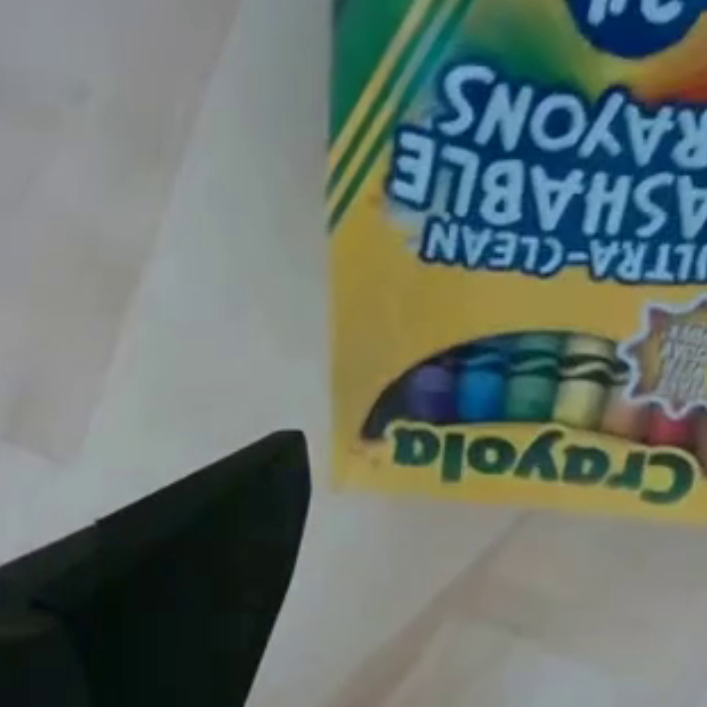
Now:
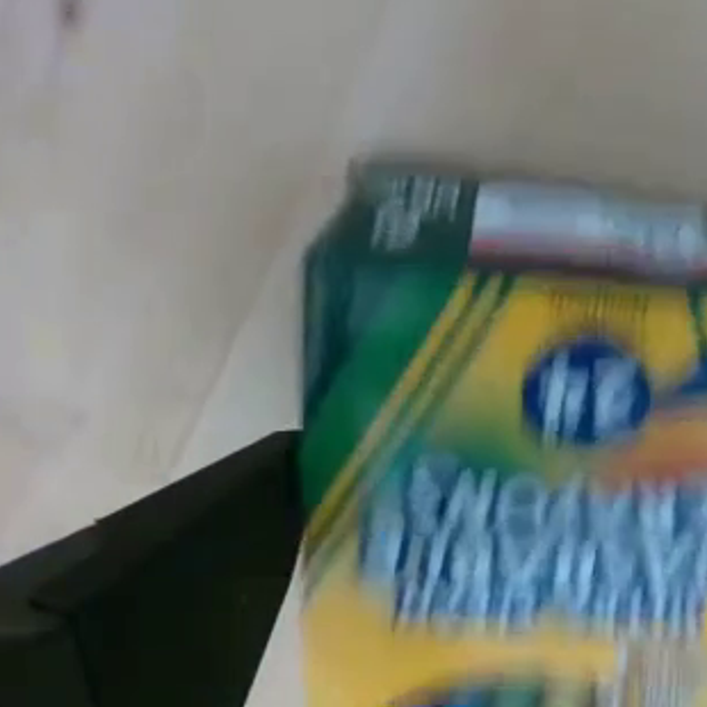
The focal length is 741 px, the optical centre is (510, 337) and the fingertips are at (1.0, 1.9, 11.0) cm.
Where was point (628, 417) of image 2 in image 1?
[676, 23]
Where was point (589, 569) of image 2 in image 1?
[619, 214]
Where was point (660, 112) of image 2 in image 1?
out of view
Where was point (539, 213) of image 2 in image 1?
out of view
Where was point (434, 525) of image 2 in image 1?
[463, 156]
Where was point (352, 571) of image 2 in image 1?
[377, 206]
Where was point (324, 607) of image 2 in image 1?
[349, 247]
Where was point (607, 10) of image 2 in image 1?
out of view
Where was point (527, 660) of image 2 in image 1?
[550, 322]
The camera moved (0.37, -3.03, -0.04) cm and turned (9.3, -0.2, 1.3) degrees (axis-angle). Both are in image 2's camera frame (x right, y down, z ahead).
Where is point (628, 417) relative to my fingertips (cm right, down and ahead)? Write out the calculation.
Same point in image 1: (676, 23)
Lens distortion: small
Without the rotation = (676, 23) rotated by (-9.3, 0.2, -1.3) degrees = (664, 153)
Disparity in y = 153 - 417 = -264 px
Pixels from centre = 153 - 337 = -184 px
Depth = (focal length * move down - pixels from centre * move ahead) / disparity = (741 * (-3.03) - (-184) * (-0.04)) / (-264) = (-2245.23 - 7.36) / (-264) = -2252.59 / (-264) = 8.5 cm
Right of the camera = (x - centre x) * depth / focal length = (628 - 510) * 8.5 / 741 = 1.4 cm
Down from the camera = (y - centre y) * depth / focal length = (417 - 337) * 8.5 / 741 = 0.9 cm
From the fingertips = (right, down, depth) - fingertips = (1.4, 0.9, 8.5) - (1.0, 1.9, 11.0) = (0.4, -1.0, -2.5) cm
Between the fingers? maybe
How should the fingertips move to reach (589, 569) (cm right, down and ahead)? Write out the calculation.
Same point in image 1: (619, 214)
Lens distortion: small
Without the rotation = (619, 214) rotated by (-9.3, 0.2, -1.3) degrees = (619, 333)
Disparity in y = 333 - 569 = -236 px
Pixels from centre = 333 - 337 = -4 px
Depth = (focal length * move down - pixels from centre * move ahead) / disparity = (741 * (-3.03) - (-4) * (-0.04)) / (-236) = (-2245.23 - 0.16) / (-236) = -2245.39 / (-236) = 9.5 cm
Right of the camera = (x - centre x) * depth / focal length = (589 - 510) * 9.5 / 741 = 1.0 cm
Down from the camera = (y - centre y) * depth / focal length = (569 - 337) * 9.5 / 741 = 3.0 cm
From the fingertips = (right, down, depth) - fingertips = (1.0, 3.0, 9.5) - (1.0, 1.9, 11.0) = (0.0, 1.1, -1.5) cm
Between the fingers? yes
